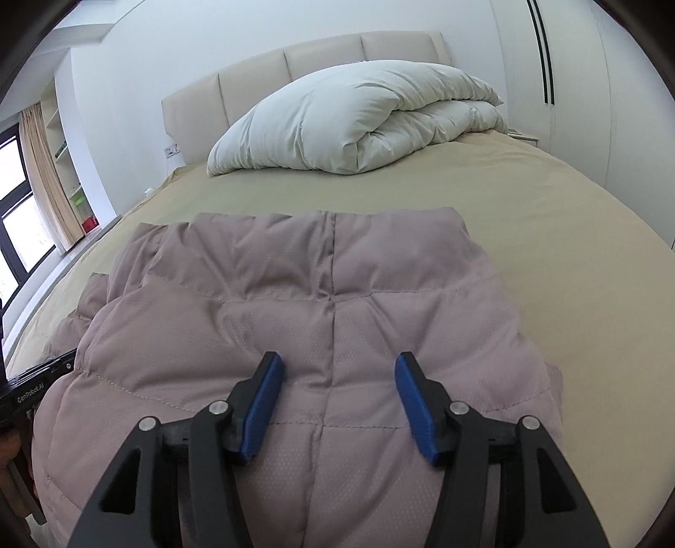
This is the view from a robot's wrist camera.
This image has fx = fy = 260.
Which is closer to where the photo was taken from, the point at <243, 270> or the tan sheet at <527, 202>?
The point at <243, 270> is closer.
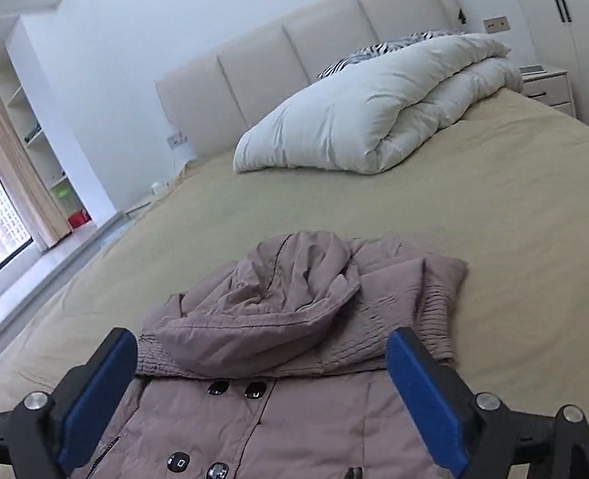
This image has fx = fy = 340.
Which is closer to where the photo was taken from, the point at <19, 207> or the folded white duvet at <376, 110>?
The folded white duvet at <376, 110> is closer.
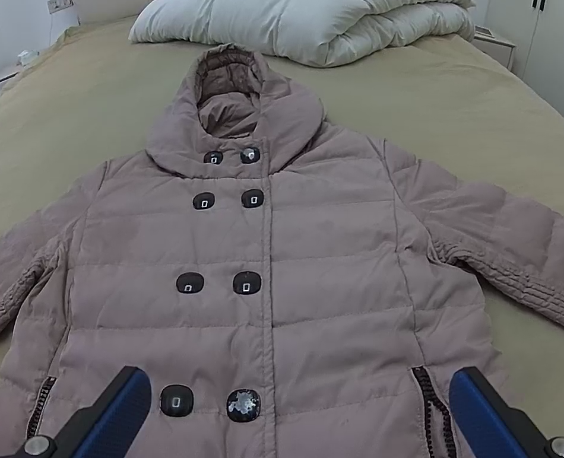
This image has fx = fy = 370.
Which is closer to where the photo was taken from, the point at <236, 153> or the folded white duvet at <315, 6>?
The point at <236, 153> is closer.
